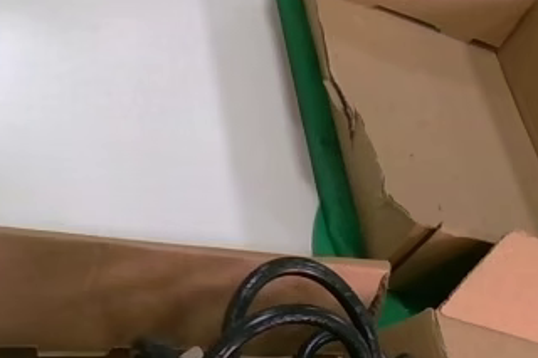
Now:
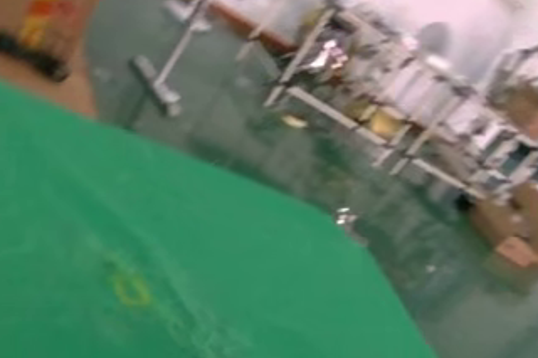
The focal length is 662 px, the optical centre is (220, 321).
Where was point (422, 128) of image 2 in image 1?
out of view
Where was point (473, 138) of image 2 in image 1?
out of view
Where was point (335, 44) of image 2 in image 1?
out of view
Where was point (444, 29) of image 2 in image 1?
out of view
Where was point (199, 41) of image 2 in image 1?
out of view
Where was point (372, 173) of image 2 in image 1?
out of view
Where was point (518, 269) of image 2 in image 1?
out of view
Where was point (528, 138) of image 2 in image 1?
out of view
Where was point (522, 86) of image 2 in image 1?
out of view
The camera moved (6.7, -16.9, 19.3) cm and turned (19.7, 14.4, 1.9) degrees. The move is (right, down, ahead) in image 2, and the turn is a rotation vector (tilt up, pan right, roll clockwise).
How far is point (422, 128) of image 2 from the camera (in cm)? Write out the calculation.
Same point in image 1: out of view, so can't triangulate
Depth ~ 502.8 cm
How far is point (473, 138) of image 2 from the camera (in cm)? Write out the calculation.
Same point in image 1: out of view, so can't triangulate
Depth ~ 516.4 cm
